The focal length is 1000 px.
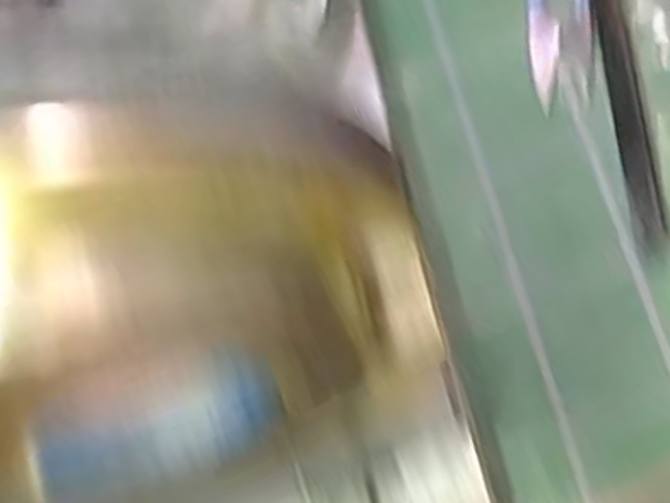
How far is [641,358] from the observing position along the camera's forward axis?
1.011ft

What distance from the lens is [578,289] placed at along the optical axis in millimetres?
324

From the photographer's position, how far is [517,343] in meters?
0.33

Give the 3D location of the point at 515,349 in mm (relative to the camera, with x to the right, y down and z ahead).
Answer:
(60, 33, 329)

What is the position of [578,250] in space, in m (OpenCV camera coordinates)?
(0.081, 0.000, 0.328)

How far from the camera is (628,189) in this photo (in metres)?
0.33

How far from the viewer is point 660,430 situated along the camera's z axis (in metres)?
0.29

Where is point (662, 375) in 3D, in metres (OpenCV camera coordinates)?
(0.102, 0.040, 0.303)

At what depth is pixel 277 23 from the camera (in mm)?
352

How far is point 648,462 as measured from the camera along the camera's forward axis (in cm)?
29.1

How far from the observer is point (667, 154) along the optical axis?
1.072 ft

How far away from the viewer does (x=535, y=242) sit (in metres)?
0.33
